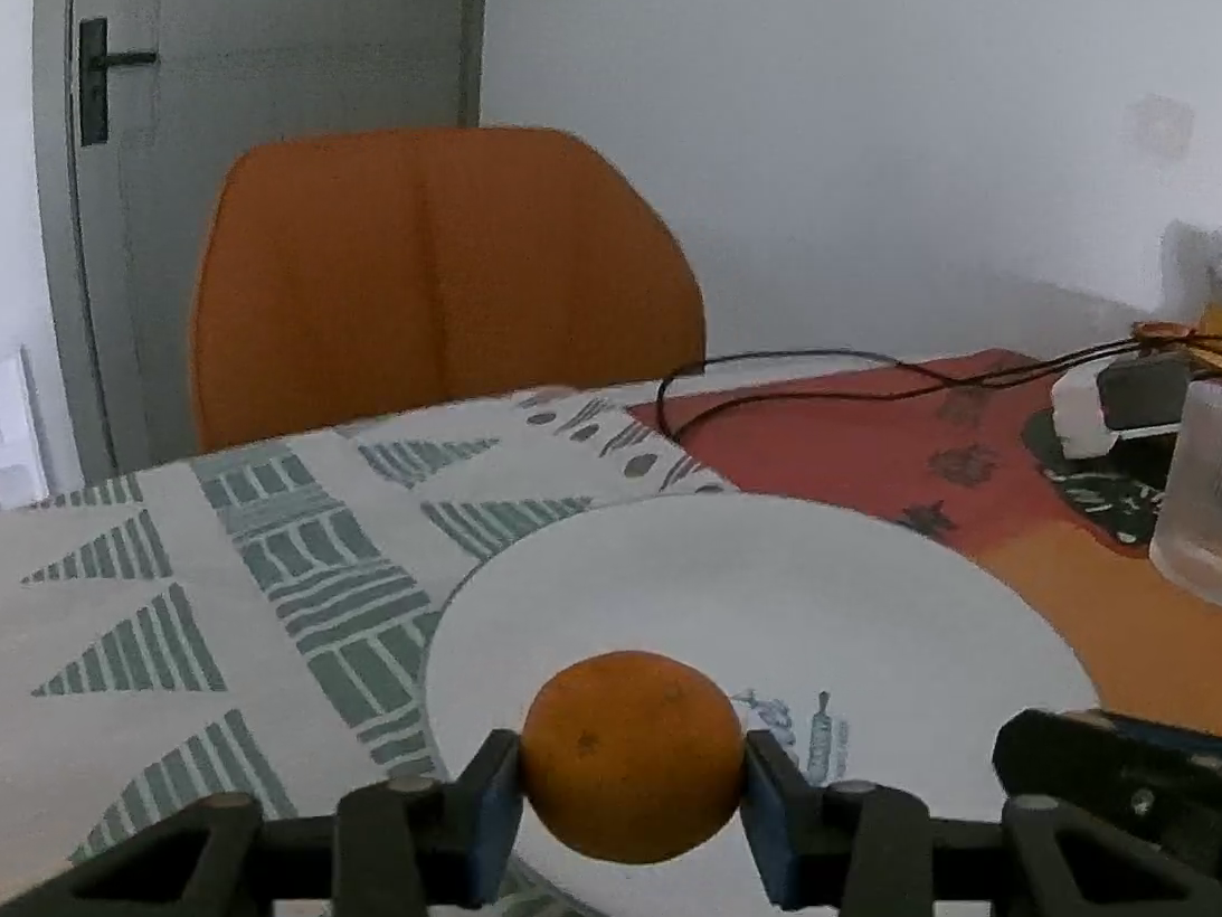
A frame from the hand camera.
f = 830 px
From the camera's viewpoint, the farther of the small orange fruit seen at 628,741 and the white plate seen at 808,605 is the white plate.
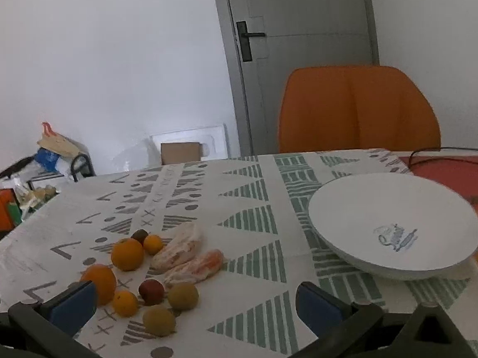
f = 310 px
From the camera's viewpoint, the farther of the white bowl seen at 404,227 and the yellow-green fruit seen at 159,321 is the white bowl.
